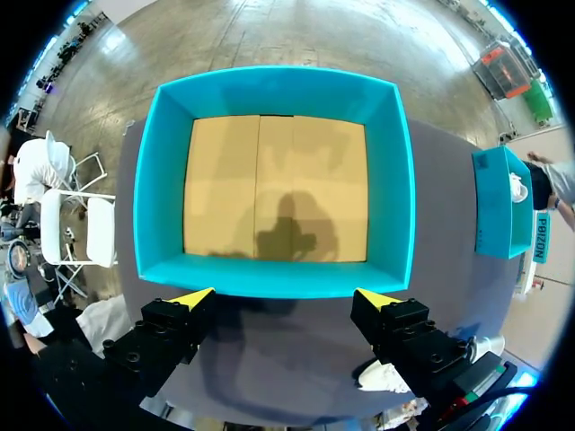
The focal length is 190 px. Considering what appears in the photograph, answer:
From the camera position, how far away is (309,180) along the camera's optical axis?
13.22 inches

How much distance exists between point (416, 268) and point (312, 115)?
398 millimetres

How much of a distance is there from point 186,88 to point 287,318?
1.510 feet

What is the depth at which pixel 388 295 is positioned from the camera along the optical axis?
348mm

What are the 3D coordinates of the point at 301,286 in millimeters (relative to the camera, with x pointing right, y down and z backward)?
(19, 81, -220)

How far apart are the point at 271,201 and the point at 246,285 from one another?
0.539 ft

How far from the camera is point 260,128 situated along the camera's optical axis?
1.092ft

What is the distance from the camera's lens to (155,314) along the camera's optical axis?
0.203 ft

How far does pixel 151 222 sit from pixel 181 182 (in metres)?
0.118

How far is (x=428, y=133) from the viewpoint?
34.0 cm

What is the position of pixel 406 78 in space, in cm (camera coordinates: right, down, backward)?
(102.2, -120.0, -102.1)

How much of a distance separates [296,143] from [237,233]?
19.8 centimetres

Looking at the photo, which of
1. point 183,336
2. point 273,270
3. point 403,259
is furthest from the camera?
point 273,270

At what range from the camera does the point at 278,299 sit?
13.58 inches

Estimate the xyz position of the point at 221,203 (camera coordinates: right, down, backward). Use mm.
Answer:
(-119, -31, -335)

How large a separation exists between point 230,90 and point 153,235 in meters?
0.261

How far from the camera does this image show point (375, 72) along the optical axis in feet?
3.365

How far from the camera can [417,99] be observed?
1.022 metres

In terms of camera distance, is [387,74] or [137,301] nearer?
[137,301]

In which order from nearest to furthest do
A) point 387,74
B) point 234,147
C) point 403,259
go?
point 403,259
point 234,147
point 387,74

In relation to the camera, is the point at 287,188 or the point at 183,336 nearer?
the point at 183,336

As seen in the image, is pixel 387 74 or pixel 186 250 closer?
pixel 186 250

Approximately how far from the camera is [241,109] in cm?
31.0
